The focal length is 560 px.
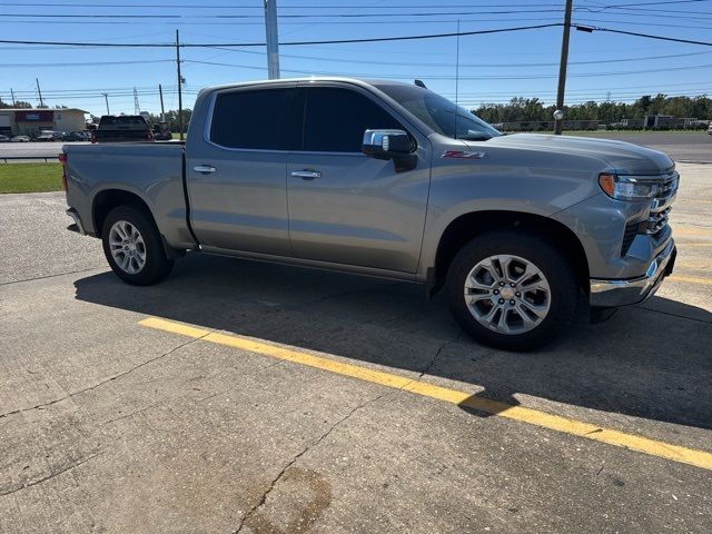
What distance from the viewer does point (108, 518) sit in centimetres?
239

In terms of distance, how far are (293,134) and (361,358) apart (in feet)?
6.51

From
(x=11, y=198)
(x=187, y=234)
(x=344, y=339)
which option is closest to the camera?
(x=344, y=339)

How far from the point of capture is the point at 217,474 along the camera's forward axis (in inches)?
105

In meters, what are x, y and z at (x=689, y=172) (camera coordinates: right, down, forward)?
(11.14, -3.14, 18.80)

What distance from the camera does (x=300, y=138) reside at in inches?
183

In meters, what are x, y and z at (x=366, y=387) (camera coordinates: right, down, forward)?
(0.07, 0.76, 3.52)

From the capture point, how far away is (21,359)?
13.1 ft

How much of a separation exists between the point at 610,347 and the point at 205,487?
2967mm

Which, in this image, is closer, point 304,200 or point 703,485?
point 703,485

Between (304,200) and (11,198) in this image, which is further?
(11,198)

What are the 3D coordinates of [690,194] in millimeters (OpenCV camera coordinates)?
(7652, -1668, 12867)

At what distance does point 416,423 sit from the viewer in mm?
3096

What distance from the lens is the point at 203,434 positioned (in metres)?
3.01

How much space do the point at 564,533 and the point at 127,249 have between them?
16.2 feet

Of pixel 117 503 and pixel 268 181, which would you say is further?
pixel 268 181

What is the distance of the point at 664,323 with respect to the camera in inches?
179

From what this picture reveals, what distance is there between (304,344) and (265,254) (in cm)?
117

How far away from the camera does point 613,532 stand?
89.1 inches

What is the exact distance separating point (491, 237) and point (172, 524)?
8.68 feet

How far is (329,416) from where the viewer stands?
317 cm

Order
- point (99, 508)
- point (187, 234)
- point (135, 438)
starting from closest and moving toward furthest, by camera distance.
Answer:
1. point (99, 508)
2. point (135, 438)
3. point (187, 234)

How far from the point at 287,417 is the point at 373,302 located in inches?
86.6
